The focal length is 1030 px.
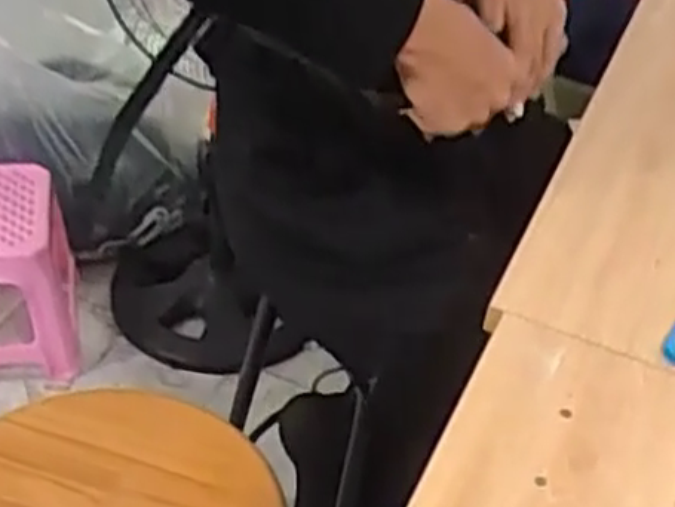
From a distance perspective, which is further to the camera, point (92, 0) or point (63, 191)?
point (92, 0)

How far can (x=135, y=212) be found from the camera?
1.776m

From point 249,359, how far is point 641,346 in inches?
40.23

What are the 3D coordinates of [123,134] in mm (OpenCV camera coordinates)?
(-336, -186, 1663)

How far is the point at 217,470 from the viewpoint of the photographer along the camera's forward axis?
816mm

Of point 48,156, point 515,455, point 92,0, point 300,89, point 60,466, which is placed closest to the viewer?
point 515,455

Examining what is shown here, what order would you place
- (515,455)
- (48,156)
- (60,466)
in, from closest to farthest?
(515,455) < (60,466) < (48,156)

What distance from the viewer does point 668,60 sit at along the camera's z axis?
41.46 inches

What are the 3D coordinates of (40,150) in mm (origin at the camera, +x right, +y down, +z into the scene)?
(-462, -158, 1649)

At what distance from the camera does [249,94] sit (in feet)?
3.410

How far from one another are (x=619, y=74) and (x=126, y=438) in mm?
616

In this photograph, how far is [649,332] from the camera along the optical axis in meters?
0.761

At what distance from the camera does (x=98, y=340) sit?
1.723m

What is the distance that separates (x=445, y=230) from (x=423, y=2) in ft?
0.725

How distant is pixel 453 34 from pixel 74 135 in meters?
1.010

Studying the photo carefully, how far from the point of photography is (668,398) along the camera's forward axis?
0.720m

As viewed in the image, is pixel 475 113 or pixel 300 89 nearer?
pixel 475 113

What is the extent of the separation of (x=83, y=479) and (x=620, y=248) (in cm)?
47.0

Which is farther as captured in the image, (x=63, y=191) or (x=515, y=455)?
(x=63, y=191)

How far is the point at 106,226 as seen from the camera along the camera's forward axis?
1741 mm

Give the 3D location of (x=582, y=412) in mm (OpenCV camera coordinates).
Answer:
(171, 111, 703)

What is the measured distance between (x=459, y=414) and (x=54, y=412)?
348mm

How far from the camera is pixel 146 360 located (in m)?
1.699
